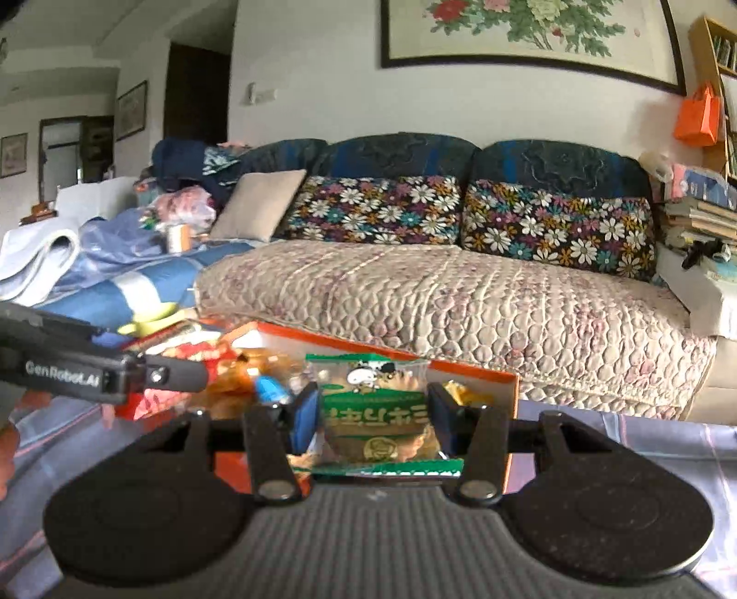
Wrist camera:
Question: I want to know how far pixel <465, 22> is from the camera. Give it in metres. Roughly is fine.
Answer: 1.25 m

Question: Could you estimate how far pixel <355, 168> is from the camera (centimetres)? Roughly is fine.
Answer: 141 cm

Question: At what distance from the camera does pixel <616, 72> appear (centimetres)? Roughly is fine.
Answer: 105 cm

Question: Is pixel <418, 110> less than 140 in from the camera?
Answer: yep

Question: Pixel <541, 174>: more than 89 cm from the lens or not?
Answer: yep

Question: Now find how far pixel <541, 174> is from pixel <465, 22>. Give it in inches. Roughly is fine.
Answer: 37 in

